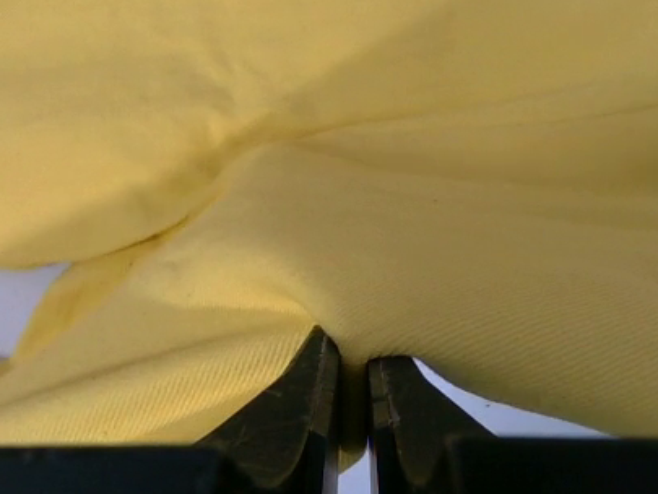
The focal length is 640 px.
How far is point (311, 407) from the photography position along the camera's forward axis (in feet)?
0.311

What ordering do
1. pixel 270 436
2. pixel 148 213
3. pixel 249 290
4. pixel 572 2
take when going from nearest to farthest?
pixel 270 436
pixel 249 290
pixel 572 2
pixel 148 213

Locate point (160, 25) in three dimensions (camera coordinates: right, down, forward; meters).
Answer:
(-0.086, -0.113, 0.328)

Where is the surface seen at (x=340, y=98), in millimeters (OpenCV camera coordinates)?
(6, -74, 321)

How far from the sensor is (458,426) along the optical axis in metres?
0.085

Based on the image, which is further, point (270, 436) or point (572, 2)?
point (572, 2)

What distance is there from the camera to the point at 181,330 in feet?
0.558

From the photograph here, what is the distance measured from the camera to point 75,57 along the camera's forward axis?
33.7cm

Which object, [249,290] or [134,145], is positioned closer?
[249,290]

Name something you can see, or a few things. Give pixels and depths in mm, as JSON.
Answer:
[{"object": "fabric", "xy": [410, 59], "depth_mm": 314}]

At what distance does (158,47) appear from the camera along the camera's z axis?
0.331m

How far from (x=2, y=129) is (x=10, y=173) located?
0.023 meters

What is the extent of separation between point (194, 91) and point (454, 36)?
13.3cm

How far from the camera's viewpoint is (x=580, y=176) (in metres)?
0.303

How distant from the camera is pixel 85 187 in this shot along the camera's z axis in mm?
347

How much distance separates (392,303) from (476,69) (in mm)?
207

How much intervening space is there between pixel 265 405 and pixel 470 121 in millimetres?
247

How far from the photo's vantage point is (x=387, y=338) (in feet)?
0.433
